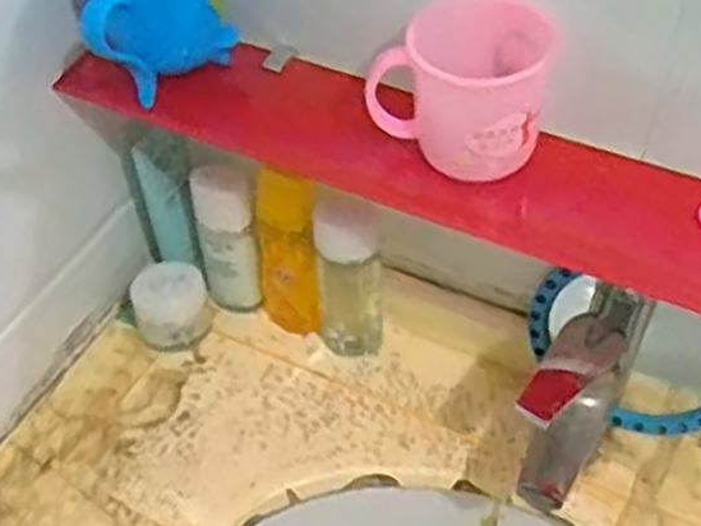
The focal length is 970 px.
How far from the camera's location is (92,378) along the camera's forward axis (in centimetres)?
80.1

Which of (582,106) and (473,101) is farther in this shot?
(582,106)

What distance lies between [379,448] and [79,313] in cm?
27.7

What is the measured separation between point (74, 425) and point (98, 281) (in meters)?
0.126

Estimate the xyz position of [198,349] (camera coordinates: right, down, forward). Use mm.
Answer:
(-128, 72, 818)

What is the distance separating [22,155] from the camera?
69.6 cm

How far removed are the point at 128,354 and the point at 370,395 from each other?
20.8cm

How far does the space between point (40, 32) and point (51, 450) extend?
0.319 meters

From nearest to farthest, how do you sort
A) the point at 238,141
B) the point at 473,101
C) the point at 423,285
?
1. the point at 473,101
2. the point at 238,141
3. the point at 423,285

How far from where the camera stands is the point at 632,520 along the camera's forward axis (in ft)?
2.293

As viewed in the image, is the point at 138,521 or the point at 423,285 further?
the point at 423,285

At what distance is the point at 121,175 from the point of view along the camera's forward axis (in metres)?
0.795

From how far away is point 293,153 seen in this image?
2.250 feet

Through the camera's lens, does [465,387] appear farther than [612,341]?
Yes

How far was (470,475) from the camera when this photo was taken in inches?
28.85

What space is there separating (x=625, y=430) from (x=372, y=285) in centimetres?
22.4

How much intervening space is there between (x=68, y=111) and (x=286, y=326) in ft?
0.836

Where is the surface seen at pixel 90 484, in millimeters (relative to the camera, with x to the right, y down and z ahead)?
(-196, 166, 731)

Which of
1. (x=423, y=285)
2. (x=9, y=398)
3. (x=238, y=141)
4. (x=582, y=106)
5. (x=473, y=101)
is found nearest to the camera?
(x=473, y=101)

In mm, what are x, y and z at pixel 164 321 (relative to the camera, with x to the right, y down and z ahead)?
(-152, 47, 795)

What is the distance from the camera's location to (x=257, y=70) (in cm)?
69.0

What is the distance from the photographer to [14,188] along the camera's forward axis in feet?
2.299

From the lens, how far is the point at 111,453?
2.461 feet
